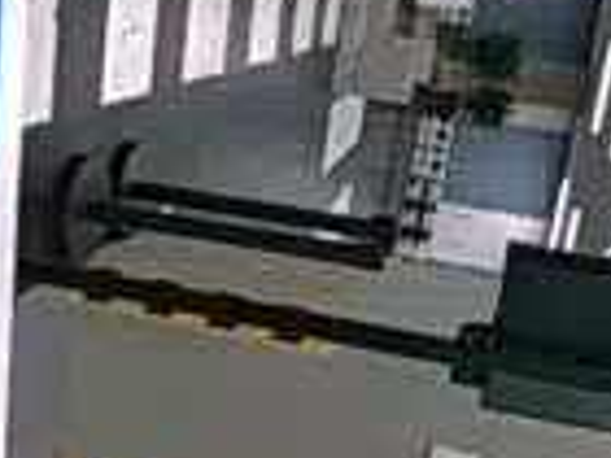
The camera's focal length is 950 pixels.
* **sensor-to-surface at 246,185 distance (feet):** 15.6
* **depth excess of the surface at 547,6 over the surface at 360,377 (feet):** 28.6
* **the surface at 355,93 z-depth (feet):** 23.4
